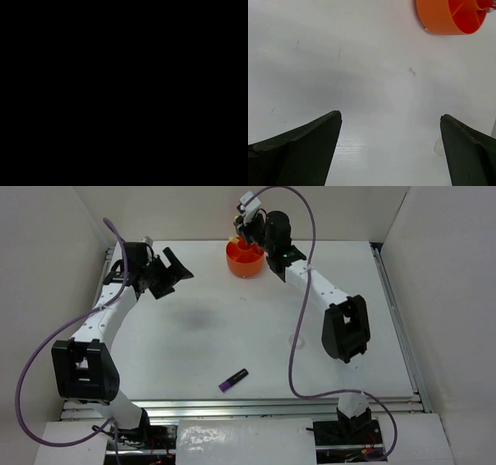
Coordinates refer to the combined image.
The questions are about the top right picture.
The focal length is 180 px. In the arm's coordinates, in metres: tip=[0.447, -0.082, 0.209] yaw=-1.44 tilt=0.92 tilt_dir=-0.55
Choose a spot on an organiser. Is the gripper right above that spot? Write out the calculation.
Organiser: at (441, 15)
Where the gripper would land: (316, 85)
Gap right in the picture ≈ 0.204 m
Gap up in the picture ≈ 0.121 m
Picture right, in the arm's axes = (cos(yaw), sin(yaw)) = (cos(-1.44), sin(-1.44)) = (0.130, -0.991)
Picture up, in the arm's axes = (-sin(yaw), cos(yaw)) = (0.991, 0.130)
Move = gap right × picture right + gap up × picture up = 0.204 × (0.130, -0.991) + 0.121 × (0.991, 0.130) = (0.146, -0.186) m
Target = tip + move = (0.447, -0.082) + (0.146, -0.186) = (0.593, -0.268) m
Distance to move = √(0.146² + (-0.186)²) = 0.236 m
Lined up (within 0.02 m)? 0.236 ≥ 0.02, so no
